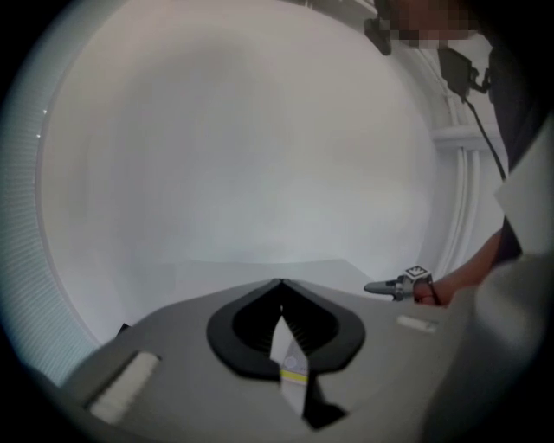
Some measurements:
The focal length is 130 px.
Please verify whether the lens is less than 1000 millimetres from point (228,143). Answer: Yes
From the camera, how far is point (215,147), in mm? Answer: Roughly 418 millimetres
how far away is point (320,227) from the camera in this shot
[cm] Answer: Roughly 59.4 centimetres
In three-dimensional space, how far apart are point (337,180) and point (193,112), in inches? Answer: Roughly 26.2 inches
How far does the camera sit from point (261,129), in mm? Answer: Roughly 438 millimetres
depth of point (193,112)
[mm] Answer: Roughly 360 millimetres
